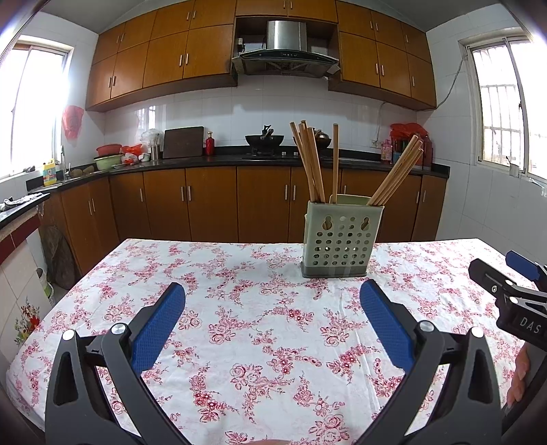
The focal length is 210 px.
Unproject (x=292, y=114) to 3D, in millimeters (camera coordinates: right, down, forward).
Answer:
(186, -1011, 1783)

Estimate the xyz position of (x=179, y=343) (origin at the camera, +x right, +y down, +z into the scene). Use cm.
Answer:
(-11.7, 15.1, 21.5)

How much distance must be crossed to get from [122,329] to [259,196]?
142.8cm

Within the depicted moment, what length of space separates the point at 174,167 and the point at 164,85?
2.699ft

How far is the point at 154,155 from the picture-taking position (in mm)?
1744

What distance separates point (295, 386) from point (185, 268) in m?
0.29

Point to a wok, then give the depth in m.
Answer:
[264,139], 1.471 m

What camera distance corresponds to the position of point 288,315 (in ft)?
0.92

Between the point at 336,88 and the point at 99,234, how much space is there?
7.896 ft

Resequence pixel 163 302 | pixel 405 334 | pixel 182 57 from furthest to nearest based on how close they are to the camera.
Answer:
pixel 182 57 → pixel 163 302 → pixel 405 334

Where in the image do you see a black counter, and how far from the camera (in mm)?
(222, 159), 1464 mm

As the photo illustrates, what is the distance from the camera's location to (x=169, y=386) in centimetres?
15.3

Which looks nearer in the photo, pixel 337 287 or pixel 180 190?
pixel 337 287

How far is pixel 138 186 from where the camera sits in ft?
4.54

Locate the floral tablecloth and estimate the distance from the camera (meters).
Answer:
(260, 328), 0.254 meters

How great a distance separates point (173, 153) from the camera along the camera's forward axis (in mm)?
1763

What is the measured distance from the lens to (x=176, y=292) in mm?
103

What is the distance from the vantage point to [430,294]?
295mm

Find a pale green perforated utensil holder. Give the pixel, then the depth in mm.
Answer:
[340,241], 345 mm

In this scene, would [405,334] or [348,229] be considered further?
[348,229]

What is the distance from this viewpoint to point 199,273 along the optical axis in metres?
0.37
